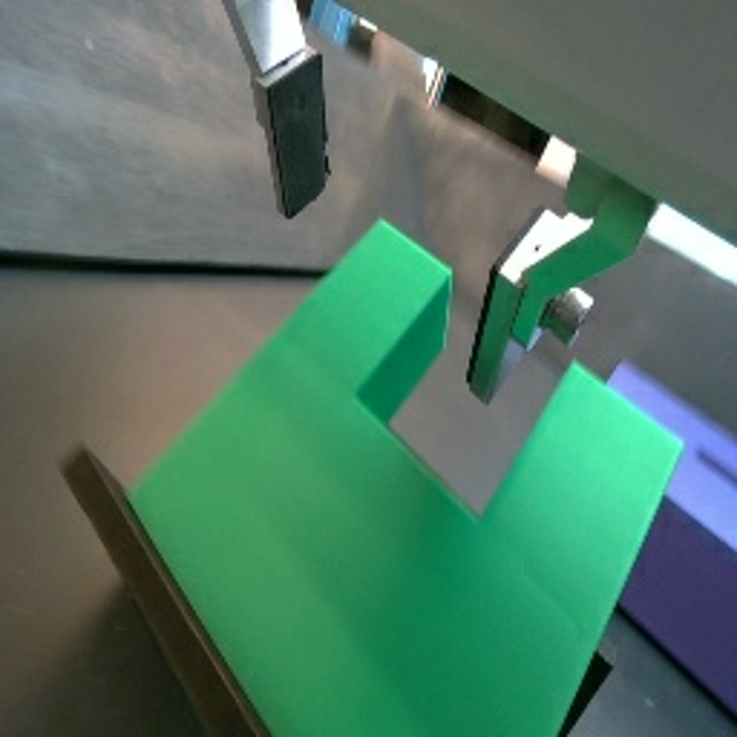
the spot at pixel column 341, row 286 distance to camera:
14.0 cm.
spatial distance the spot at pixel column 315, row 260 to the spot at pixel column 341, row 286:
26.4 cm.
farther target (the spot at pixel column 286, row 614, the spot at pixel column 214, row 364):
The spot at pixel column 214, row 364.
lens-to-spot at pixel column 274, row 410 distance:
12.1 cm.
